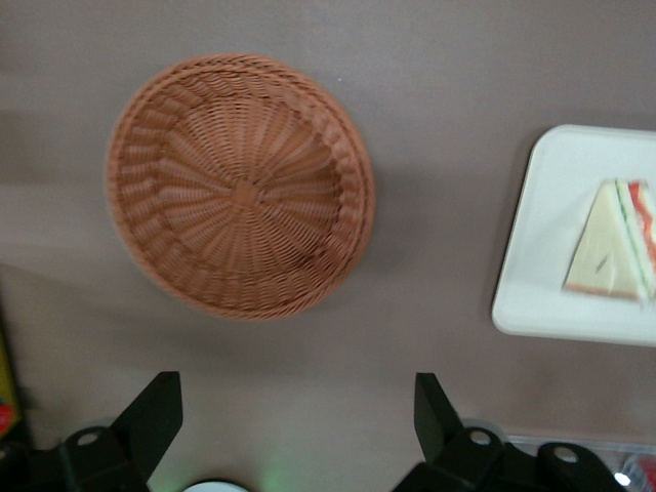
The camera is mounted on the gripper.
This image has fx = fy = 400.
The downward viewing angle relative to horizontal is 70 degrees.
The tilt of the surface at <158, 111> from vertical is 29 degrees.
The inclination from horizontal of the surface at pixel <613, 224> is 1 degree.
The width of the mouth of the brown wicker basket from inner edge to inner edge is 27 cm.
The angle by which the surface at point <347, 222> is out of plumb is 34 degrees.
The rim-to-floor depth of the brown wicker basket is 5 cm.
